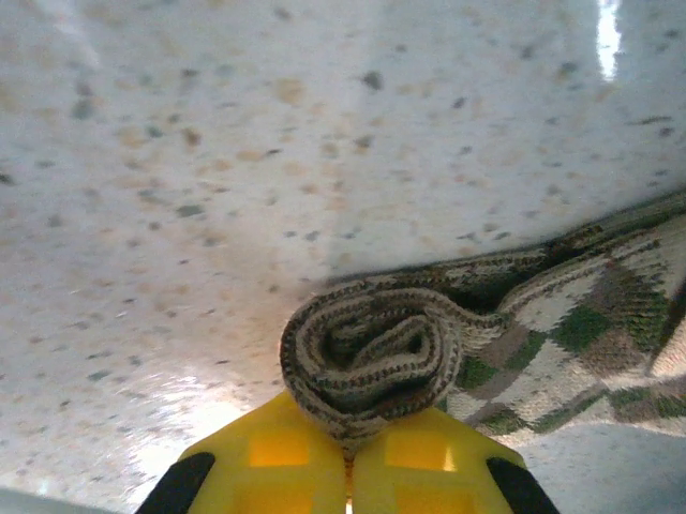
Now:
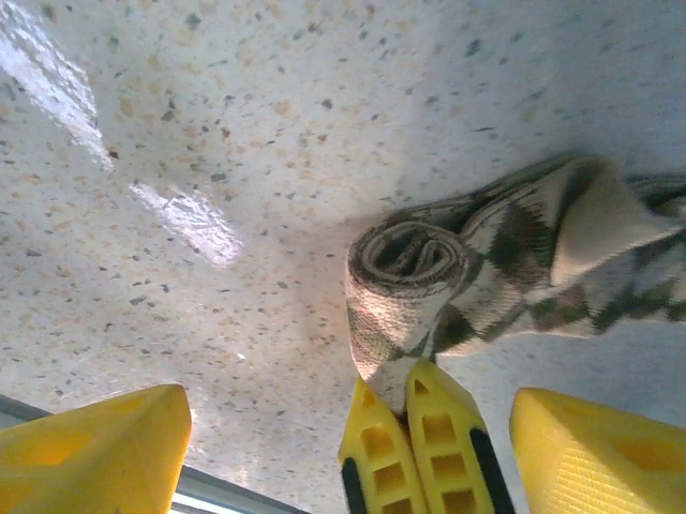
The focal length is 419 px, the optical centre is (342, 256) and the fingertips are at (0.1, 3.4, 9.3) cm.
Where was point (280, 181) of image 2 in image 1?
[290, 214]
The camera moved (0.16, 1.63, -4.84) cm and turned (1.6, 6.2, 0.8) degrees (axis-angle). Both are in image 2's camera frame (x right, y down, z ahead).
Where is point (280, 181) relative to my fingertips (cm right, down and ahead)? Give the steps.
Same point in image 1: (290, 214)
Lens distortion: small
Corrected for the turn = (290, 214) rotated by (-1.6, -6.2, -0.8) degrees = (243, 226)
Disparity in y = 226 - 181 = 45 px
Pixels from centre = 226 - 256 = -30 px
Depth = (focal length · move down - pixels from centre · move ahead) / disparity = (419 · 1.63 - (-30) · (-4.84)) / 45 = (682.97 - 145.2) / 45 = 537.77 / 45 = 12.0 cm
Right of the camera = (x - centre x) · depth / focal length = (280 - 342) · 12.0 / 419 = -1.8 cm
Down from the camera = (y - centre y) · depth / focal length = (181 - 256) · 12.0 / 419 = -2.1 cm
From the fingertips = (right, down, depth) - fingertips = (-1.8, -2.1, 12.0) - (0.1, 3.4, 9.3) = (-1.9, -5.5, 2.7) cm
Is that point where the fingertips would close? no
